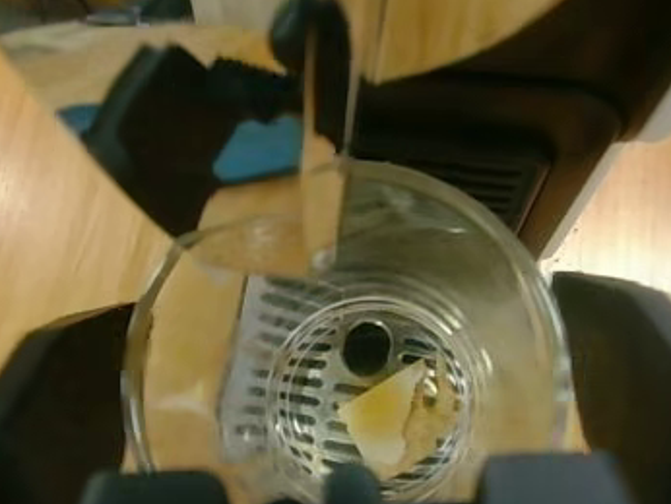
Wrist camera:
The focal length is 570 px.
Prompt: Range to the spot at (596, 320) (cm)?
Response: That's 9.9 cm.

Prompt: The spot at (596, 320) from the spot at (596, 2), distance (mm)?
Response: 53 mm or so.

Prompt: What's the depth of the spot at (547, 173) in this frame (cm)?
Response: Roughly 10.1 cm from the viewpoint.

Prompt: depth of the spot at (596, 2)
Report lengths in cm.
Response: Approximately 6.7 cm.

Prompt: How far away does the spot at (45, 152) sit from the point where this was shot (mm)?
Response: Its depth is about 245 mm.

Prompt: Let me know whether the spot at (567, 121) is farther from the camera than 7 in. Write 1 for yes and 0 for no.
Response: 0

